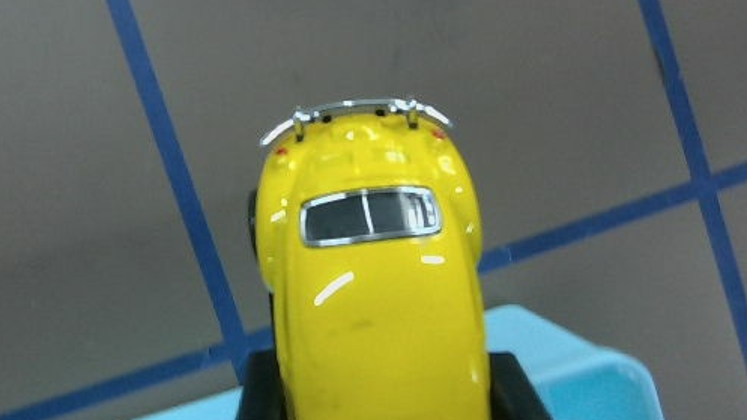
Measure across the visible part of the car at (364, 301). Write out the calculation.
Actual size: about 4.1 cm
Endpoints: (273, 306), (480, 295)
Apparent size = sqrt((480 - 273)^2 + (306 - 295)^2) = 207 px
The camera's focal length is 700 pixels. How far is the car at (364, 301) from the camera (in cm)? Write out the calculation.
Depth = focal length * actual size / apparent size = 700 * 4.1 / 207 = 13.9 cm
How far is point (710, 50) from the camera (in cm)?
33.8
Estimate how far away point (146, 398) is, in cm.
33.4
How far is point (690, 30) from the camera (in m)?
0.337
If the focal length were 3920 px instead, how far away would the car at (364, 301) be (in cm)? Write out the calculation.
Depth = focal length * actual size / apparent size = 3920 * 4.1 / 207 = 77.6 cm
